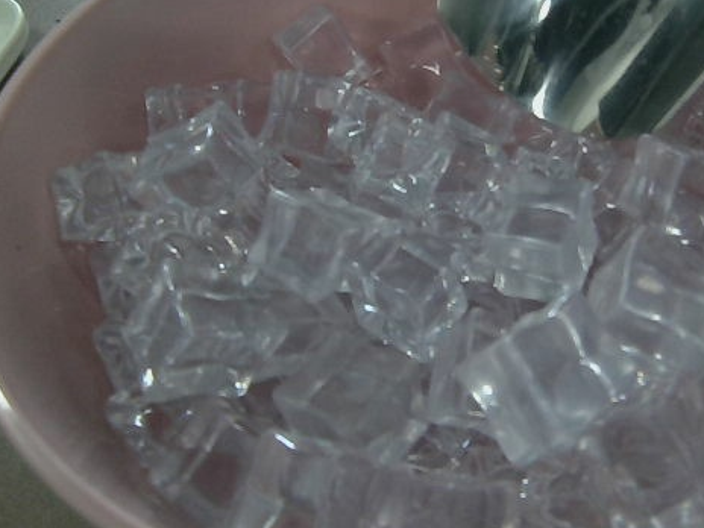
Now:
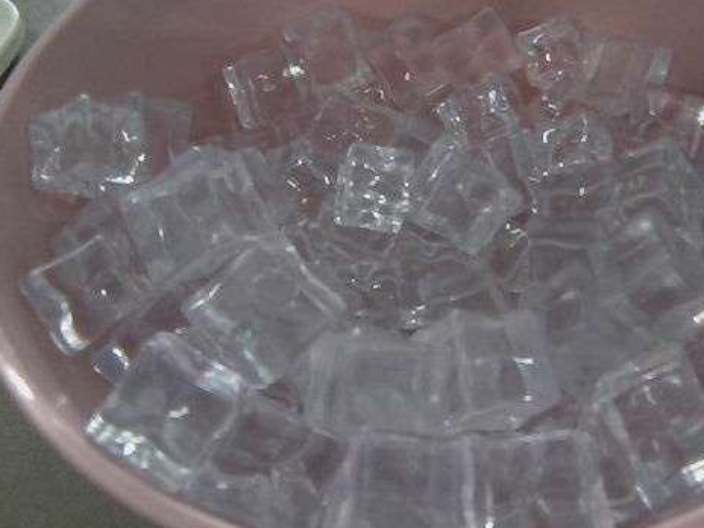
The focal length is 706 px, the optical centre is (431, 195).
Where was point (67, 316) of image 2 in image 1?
moved
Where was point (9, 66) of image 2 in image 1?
[13, 65]
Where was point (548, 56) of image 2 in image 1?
moved
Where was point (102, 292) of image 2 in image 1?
moved
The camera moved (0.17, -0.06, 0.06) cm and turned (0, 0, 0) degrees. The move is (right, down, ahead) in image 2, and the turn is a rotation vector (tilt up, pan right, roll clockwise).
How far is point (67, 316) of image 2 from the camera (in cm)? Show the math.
Same point in image 1: it moved, so can't triangulate
Depth by eye ≈ 15.5 cm
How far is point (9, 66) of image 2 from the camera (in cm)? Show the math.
Same point in image 1: (13, 65)
Lens distortion: small
Without the rotation = (13, 65) rotated by (0, 0, 0) degrees = (13, 65)
Parallax in x = 13 - 9 = 4 px, too small to triangulate
Depth by eye ≈ 32.3 cm
